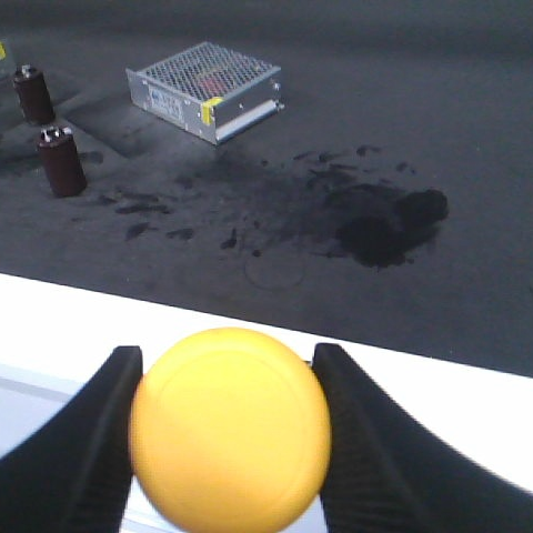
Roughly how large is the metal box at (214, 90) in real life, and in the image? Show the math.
Physical size ≈ 12.9 cm
Opposite edges: (154, 112), (279, 68)
Apparent size = √((279 - 154)² + (112 - 68)²) = 133 px
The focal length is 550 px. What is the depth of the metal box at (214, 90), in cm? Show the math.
Depth = focal length · physical size / apparent size = 550 · 12.9 / 133 = 53.3 cm
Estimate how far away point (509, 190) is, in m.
0.437
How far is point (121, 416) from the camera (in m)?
0.095
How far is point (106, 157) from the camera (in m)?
0.503
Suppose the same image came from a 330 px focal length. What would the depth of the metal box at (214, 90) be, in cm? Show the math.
Depth = focal length · physical size / apparent size = 330 · 12.9 / 133 = 32.0 cm
